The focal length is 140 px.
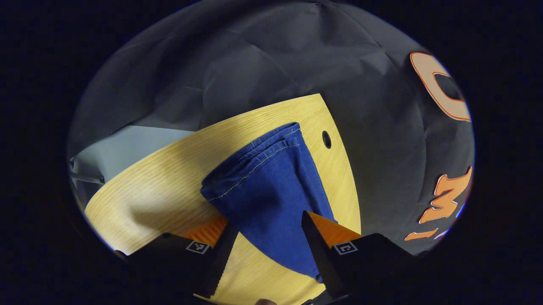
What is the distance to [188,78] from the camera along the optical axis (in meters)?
0.425

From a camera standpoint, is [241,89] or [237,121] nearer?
[237,121]

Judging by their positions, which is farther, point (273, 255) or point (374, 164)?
point (374, 164)

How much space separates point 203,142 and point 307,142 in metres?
0.229

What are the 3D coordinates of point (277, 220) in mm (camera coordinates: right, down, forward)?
(9, 105, 175)

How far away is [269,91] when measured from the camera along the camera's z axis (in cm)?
51.8

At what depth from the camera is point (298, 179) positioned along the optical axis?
0.761 feet

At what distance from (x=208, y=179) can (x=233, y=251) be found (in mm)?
113

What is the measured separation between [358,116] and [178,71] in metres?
0.739

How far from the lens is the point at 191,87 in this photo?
1.596 feet

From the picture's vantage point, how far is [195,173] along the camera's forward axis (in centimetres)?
12.7

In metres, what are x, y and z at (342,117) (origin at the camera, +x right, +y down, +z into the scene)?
(0.276, -0.170, 0.457)

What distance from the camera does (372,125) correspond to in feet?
1.232

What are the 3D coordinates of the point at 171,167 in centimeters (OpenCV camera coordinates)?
(-10.0, 1.3, 10.9)

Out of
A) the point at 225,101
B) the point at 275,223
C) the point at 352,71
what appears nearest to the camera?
the point at 275,223

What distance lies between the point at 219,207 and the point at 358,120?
0.516 m

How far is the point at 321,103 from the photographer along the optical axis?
0.450 m

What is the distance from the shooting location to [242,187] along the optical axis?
0.507 feet

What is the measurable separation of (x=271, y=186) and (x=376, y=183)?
547 millimetres

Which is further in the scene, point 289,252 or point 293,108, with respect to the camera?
point 293,108

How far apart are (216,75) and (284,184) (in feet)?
1.803

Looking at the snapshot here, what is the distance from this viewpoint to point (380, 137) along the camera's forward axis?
0.368 meters

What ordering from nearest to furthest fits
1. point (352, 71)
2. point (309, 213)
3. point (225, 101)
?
point (309, 213) → point (352, 71) → point (225, 101)
